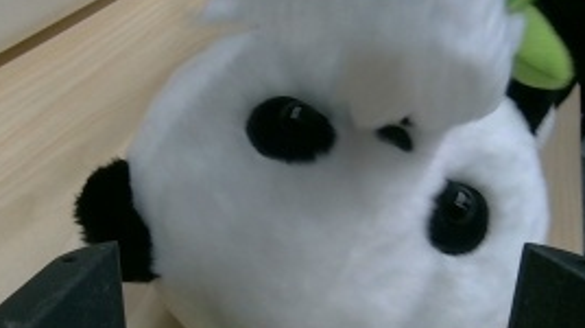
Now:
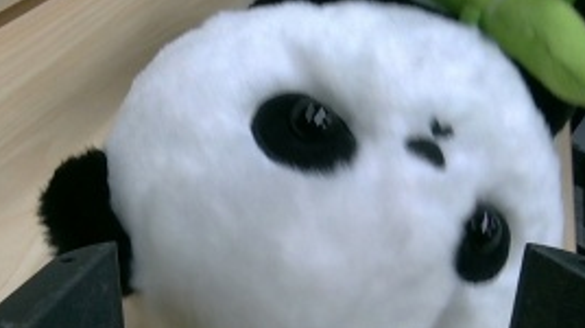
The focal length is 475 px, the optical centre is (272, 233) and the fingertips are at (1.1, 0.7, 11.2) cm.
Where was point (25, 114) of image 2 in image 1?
[66, 119]
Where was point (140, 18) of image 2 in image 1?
[171, 34]
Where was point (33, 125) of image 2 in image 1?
[74, 129]
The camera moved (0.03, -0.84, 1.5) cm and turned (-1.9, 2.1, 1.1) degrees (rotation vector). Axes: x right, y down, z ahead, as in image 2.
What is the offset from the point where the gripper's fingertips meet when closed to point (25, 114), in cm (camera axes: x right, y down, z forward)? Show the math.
In image 1: (66, 119)
Lens distortion: small
With the camera's turn undone = (66, 119) rotated by (1.9, -2.1, -1.1) degrees = (41, 104)
Parallax in x = 41 - 25 = 16 px
Pixels from centre = 41 - 272 = -231 px
Depth = (focal length × move right - pixels from centre × move ahead) / parallax = (475 × 0.03 - (-231) × 1.5) / 16 = (14.25 - (-346.5)) / 16 = 360.75 / 16 = 22.5 cm
Right of the camera = (x - centre x) × depth / focal length = (25 - 272) × 22.5 / 475 = -11.7 cm
Down from the camera = (y - centre y) × depth / focal length = (114 - 233) × 22.5 / 475 = -5.6 cm
From the fingertips = (right, down, depth) - fingertips = (-11.7, -5.6, 22.5) - (1.1, 0.7, 11.2) = (-12.8, -6.3, 11.3) cm
Is that point where the fingertips would close? no
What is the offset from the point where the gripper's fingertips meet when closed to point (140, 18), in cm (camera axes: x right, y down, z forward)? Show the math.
In image 1: (171, 34)
Lens distortion: small
With the camera's turn undone = (171, 34) rotated by (1.9, -2.1, -1.1) degrees = (147, 16)
Parallax in x = 147 - 140 = 7 px, too small to triangulate
Depth by eye ≈ 28.0 cm
Right of the camera = (x - centre x) × depth / focal length = (140 - 272) × 28.0 / 475 = -7.8 cm
Down from the camera = (y - centre y) × depth / focal length = (18 - 233) × 28.0 / 475 = -12.7 cm
From the fingertips = (right, down, depth) - fingertips = (-7.8, -12.7, 28.0) - (1.1, 0.7, 11.2) = (-8.9, -13.4, 16.8) cm
Is that point where the fingertips would close? no
